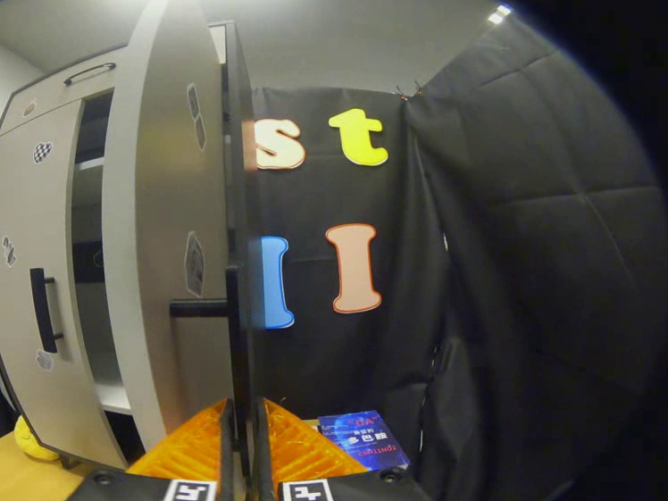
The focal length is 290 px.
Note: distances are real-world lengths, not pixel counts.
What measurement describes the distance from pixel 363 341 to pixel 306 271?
26.9 centimetres

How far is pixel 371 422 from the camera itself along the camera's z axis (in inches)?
19.46

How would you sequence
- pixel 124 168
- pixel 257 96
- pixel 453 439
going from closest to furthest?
pixel 124 168
pixel 453 439
pixel 257 96

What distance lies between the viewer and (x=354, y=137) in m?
0.853

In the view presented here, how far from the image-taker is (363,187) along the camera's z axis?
0.825m

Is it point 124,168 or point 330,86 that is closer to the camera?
point 124,168

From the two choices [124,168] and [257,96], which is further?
[257,96]

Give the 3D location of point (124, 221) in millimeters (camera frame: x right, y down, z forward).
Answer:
(-67, -13, 76)

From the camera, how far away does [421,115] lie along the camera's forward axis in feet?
2.677

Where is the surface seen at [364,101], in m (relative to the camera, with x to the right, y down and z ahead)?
(0.150, -0.584, 0.888)

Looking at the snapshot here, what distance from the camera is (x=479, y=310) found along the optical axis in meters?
0.651

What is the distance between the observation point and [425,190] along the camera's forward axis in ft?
2.756

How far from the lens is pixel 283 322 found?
0.705 meters

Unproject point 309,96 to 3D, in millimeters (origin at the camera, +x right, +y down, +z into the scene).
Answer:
(-38, -594, 861)

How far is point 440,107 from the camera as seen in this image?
715 mm

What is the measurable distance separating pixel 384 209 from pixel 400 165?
0.181m

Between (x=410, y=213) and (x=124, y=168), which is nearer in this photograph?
(x=124, y=168)

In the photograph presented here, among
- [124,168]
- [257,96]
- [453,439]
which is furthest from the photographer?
[257,96]

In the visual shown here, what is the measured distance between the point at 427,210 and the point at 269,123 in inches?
21.84

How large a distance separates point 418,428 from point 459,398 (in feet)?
0.620

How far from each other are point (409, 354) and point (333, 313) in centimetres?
27.0

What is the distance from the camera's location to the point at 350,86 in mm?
900

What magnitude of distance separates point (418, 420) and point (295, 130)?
3.473 ft
